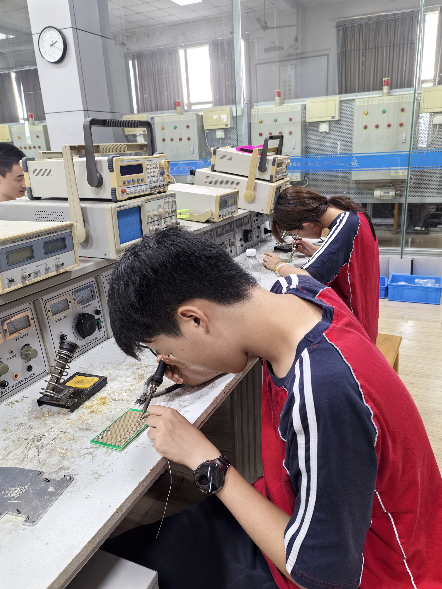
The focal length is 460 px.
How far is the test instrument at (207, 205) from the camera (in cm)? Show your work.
Opposite edges: (168, 190), (237, 198)
Physical size ≈ 31.3 cm
Apparent size = √((237 − 168)² + (198 − 190)²) = 69 px
Depth = focal length × physical size / apparent size = 460 × 31.3 / 69 = 208.7 cm
